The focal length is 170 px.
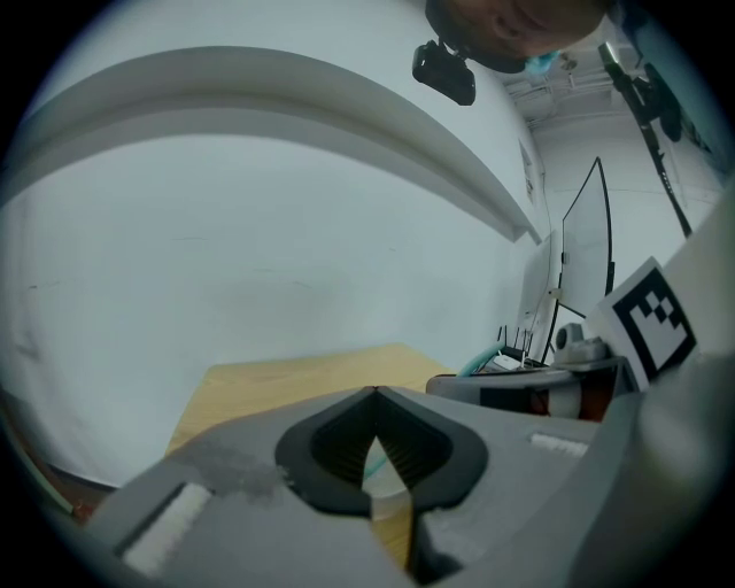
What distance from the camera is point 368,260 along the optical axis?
0.502 metres

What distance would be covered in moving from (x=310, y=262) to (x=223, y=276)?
0.209 m

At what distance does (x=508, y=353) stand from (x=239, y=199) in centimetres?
160.2

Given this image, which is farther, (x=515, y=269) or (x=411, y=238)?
(x=515, y=269)

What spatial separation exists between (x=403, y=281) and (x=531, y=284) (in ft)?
5.049

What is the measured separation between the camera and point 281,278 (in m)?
0.389

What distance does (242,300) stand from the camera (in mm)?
349

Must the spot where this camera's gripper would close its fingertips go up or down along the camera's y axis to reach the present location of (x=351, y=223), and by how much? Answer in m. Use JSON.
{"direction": "up", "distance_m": 0.259}

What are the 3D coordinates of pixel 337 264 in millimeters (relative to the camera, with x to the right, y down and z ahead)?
(-87, -87, 457)

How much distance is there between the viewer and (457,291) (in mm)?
754

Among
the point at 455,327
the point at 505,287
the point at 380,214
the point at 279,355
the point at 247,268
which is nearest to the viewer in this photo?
the point at 247,268

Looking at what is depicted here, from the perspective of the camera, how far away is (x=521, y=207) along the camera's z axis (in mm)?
816

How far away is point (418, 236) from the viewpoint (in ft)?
1.938

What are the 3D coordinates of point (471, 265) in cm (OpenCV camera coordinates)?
(51.4, -15.7, 79.4)

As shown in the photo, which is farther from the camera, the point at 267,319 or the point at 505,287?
the point at 505,287

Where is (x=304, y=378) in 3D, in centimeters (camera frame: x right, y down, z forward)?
(-14.5, 18.3, 35.4)

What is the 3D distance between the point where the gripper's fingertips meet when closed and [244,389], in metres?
0.339

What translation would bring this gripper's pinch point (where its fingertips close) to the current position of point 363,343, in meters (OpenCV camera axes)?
(-0.027, 0.095, 0.423)

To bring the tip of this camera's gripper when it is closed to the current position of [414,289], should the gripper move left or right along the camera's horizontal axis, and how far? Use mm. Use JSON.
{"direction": "right", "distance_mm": 153}

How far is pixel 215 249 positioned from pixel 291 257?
0.578 feet

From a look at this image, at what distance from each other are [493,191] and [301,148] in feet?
3.017

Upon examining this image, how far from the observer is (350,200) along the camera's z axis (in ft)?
1.462

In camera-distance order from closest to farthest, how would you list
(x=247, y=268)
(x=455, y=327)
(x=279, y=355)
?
(x=247, y=268) → (x=279, y=355) → (x=455, y=327)

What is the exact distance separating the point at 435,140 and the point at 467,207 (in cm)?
38.3

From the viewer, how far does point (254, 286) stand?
0.359 m

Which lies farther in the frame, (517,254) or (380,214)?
(517,254)

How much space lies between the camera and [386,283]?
21.61 inches
